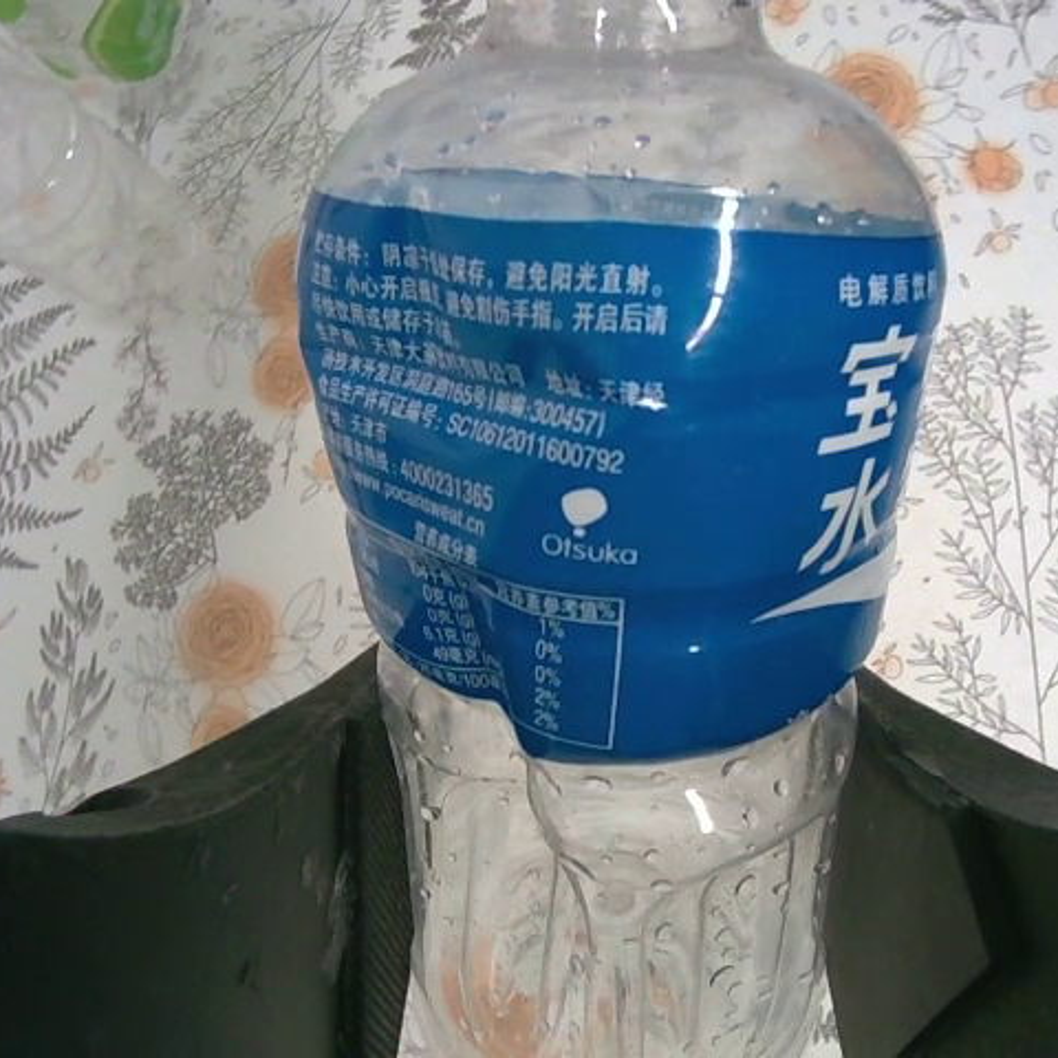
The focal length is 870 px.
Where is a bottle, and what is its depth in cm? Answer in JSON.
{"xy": [20, 175], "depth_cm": 26.6}
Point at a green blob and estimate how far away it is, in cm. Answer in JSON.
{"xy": [126, 42], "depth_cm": 32.8}
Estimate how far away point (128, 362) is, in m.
0.356
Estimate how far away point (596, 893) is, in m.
0.086
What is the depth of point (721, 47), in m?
0.067
